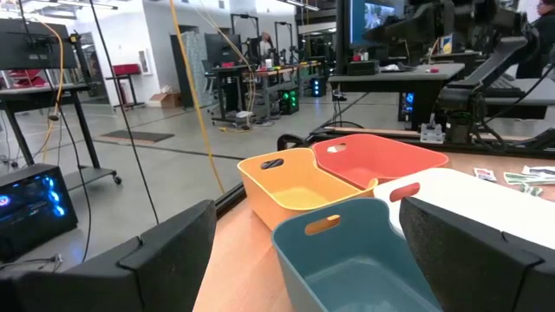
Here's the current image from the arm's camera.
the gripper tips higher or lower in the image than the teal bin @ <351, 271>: higher
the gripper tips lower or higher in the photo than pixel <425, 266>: higher
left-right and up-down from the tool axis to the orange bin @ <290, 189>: right by 0.8 centimetres, then down by 18.5 centimetres
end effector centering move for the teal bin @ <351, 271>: right by 7.5 centimetres, then down by 18.5 centimetres
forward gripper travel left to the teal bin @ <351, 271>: 17.1 centimetres
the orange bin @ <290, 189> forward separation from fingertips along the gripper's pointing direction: 39.4 centimetres
